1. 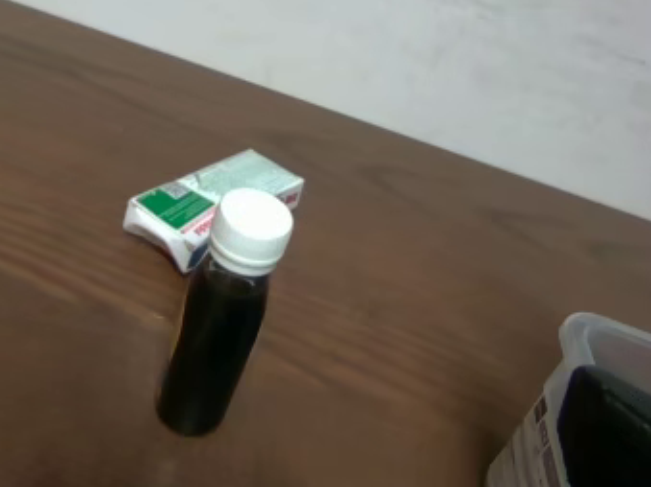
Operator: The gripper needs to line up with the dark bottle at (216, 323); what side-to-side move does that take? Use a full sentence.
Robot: The horizontal offset in the image from the tool tip to the dark bottle at (216, 323) is 13 mm to the left.
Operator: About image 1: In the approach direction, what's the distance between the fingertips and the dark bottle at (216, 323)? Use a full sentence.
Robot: Along the tool axis, the dark bottle at (216, 323) sits beyond the tool tip by 123 mm.
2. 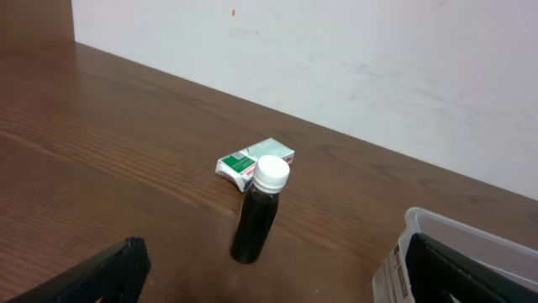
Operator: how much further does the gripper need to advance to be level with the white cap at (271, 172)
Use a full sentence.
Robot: The forward distance from the fingertips along the gripper's pointing direction to the white cap at (271, 172) is 128 mm.
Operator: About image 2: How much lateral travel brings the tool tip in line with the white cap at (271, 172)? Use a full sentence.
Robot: The lateral shift required before the jaws line up with the white cap at (271, 172) is 1 mm to the right.
